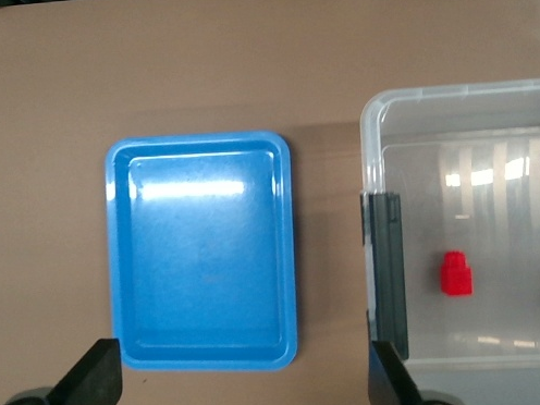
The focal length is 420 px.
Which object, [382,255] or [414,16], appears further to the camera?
[414,16]

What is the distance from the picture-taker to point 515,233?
22.81 inches

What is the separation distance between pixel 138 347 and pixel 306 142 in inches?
15.35

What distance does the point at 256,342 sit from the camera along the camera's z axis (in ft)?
2.011

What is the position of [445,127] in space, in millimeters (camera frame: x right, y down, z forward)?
(232, -98, 554)

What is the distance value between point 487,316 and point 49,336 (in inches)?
25.47

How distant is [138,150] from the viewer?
60.7 cm

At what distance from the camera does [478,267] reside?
1.917ft

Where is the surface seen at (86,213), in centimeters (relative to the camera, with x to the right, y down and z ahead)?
(-27.6, 1.7, 63.3)

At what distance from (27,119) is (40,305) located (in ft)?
0.935

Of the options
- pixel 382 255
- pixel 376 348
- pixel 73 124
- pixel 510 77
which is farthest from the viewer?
pixel 73 124

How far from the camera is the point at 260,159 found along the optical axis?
60.8 centimetres

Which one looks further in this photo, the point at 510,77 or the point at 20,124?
the point at 20,124

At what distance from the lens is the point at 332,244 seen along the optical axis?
1.977 ft

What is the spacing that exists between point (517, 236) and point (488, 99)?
23.3 centimetres

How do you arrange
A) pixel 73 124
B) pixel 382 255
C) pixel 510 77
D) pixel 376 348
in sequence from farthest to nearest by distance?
1. pixel 73 124
2. pixel 510 77
3. pixel 382 255
4. pixel 376 348

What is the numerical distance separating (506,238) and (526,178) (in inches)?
3.47

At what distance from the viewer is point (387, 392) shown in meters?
0.125

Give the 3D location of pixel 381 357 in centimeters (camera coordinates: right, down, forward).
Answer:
(3.6, 4.9, 13.4)

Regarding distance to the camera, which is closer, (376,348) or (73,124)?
(376,348)

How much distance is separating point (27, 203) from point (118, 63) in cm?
25.3

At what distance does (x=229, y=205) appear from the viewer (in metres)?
0.613

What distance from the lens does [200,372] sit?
62.3 cm
